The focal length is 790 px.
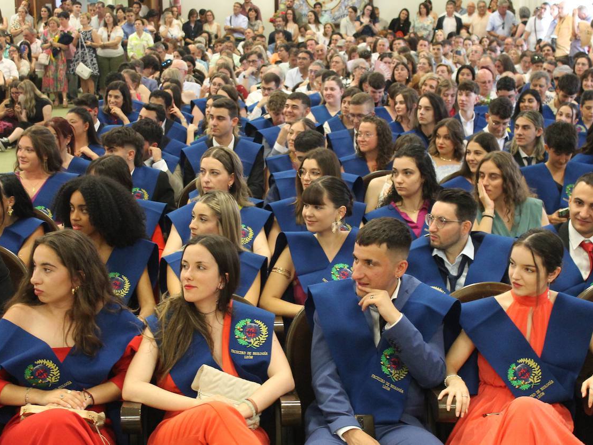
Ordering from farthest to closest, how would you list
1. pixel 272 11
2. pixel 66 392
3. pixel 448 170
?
1. pixel 272 11
2. pixel 448 170
3. pixel 66 392

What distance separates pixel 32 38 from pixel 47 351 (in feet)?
40.0

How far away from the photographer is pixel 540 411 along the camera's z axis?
7.89 feet

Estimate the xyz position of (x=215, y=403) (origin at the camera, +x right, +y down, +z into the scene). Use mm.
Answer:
(-251, 561, 2447)

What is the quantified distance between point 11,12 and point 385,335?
52.5 ft

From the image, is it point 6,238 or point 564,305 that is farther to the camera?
point 6,238

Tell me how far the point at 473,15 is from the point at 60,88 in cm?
854

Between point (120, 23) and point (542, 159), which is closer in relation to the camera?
point (542, 159)

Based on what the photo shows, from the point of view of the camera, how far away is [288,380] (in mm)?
2660

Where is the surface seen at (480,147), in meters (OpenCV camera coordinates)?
(1.05, -0.43, 4.48)

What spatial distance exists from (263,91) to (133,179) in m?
3.61

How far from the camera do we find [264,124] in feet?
21.6

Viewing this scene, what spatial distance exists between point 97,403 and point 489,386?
1.34 meters

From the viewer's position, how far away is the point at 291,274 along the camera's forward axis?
136 inches

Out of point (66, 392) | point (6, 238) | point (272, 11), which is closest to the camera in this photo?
point (66, 392)

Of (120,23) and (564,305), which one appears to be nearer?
(564,305)

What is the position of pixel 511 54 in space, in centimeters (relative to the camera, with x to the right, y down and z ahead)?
(319, -249, 1166)

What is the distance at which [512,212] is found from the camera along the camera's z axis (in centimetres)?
393

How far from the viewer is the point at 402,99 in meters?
6.30

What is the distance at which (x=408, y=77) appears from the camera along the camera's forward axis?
8862 mm

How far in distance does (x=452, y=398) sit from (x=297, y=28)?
14742mm

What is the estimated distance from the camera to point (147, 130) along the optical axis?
5362 mm

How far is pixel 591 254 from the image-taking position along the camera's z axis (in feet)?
11.2
